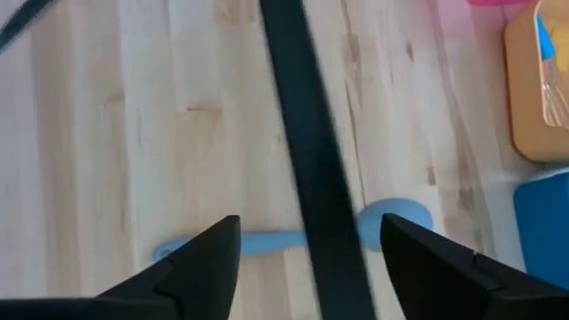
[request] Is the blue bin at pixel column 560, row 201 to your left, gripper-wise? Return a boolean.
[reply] false
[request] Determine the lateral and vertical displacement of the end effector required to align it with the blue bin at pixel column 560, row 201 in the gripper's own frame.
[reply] 251 millimeters right, 74 millimeters down
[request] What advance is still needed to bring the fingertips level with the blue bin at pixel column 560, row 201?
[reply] about 183 millimeters
